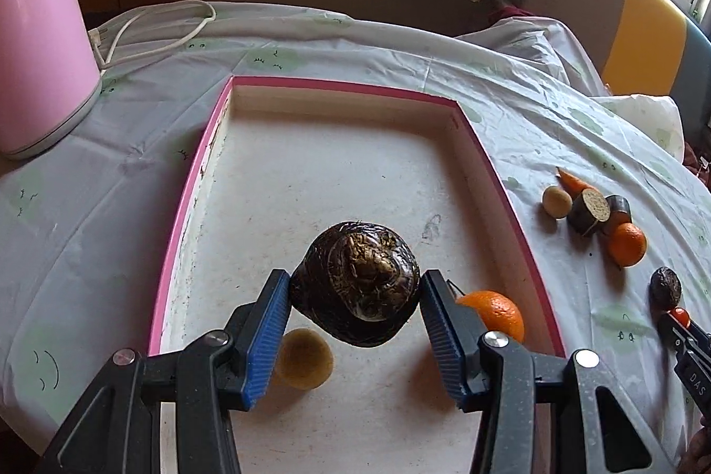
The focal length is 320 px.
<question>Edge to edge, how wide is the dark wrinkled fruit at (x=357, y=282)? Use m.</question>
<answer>0.045 m</answer>
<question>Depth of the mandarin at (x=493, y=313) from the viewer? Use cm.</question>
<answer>12.7 cm</answer>
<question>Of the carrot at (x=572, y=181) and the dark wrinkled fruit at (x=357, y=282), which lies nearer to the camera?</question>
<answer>the dark wrinkled fruit</answer>
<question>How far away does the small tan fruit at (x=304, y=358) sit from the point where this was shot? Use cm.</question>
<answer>11.8 cm</answer>
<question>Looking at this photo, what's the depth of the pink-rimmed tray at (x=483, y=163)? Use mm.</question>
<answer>218 mm</answer>
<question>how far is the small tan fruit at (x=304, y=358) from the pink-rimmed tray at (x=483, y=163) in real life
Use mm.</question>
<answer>174 mm</answer>
